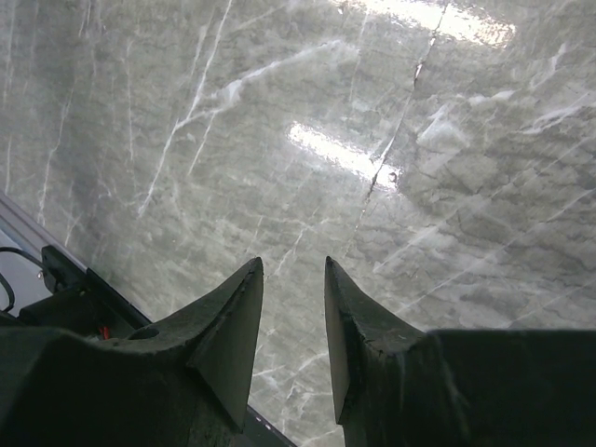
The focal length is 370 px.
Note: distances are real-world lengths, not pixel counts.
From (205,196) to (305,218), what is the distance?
9.3cm

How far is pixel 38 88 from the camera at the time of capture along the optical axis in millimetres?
373

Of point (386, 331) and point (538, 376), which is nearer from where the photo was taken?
point (538, 376)

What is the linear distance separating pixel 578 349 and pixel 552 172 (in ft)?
0.528

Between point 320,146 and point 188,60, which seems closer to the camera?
point 320,146

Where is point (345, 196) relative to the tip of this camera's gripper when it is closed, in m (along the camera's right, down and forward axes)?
(0.030, -0.034, 0.073)

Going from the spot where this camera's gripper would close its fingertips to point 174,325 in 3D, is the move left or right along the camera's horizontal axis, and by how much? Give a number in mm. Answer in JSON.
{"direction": "left", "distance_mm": 24}

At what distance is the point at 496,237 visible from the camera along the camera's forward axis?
18.4 centimetres

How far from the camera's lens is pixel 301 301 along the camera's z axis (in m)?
0.266

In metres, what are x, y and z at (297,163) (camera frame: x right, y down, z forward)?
(-0.005, -0.037, 0.234)

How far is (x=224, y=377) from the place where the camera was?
0.089 meters

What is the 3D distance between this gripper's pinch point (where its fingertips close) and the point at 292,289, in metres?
0.122

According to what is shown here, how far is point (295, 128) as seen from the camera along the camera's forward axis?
0.745 feet

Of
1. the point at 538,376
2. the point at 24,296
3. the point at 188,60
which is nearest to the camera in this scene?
the point at 538,376

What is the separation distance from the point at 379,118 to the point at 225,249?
161 mm

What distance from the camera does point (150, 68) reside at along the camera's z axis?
279mm

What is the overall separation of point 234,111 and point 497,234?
7.04 inches

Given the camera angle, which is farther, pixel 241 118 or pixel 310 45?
pixel 241 118

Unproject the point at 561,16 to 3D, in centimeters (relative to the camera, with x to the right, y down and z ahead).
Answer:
(10.4, -8.3, 14.7)

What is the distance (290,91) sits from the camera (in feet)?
0.727

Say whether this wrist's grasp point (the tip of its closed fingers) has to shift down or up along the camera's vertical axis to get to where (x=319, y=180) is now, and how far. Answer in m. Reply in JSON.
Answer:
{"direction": "up", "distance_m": 0.044}

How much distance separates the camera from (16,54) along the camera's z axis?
377mm

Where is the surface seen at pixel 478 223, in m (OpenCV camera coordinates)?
(0.088, 0.001, 0.187)

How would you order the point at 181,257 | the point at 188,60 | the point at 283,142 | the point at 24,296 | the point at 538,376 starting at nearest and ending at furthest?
the point at 538,376
the point at 283,142
the point at 188,60
the point at 181,257
the point at 24,296

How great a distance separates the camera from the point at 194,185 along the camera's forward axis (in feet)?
0.955

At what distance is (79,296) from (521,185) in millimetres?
451

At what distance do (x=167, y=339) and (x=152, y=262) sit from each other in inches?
12.25
